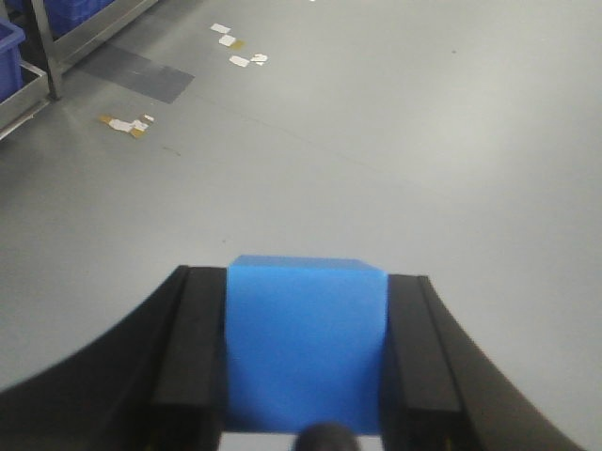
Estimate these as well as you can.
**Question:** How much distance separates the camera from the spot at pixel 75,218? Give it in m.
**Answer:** about 1.15m

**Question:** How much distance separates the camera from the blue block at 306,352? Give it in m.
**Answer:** about 0.11m

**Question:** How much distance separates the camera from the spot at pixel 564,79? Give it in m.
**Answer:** about 1.94m

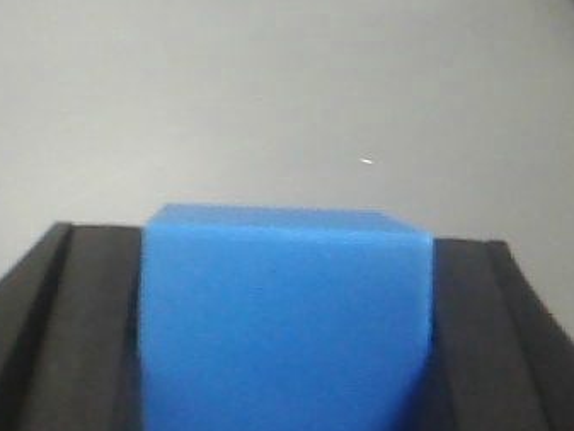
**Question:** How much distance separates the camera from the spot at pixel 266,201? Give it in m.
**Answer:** about 1.26m

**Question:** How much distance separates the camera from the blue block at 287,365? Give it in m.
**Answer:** about 0.12m

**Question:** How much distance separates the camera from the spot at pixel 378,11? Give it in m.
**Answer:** about 1.54m

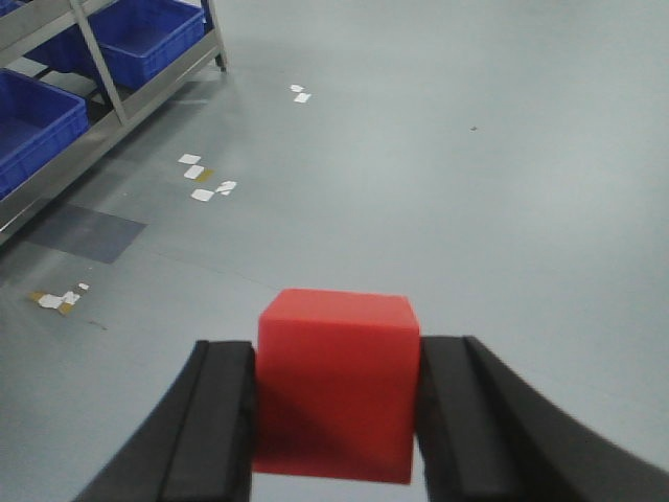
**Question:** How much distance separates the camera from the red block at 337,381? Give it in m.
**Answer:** about 0.13m

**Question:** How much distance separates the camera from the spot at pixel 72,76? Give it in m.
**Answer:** about 2.05m

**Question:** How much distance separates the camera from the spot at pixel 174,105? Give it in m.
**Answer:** about 2.05m

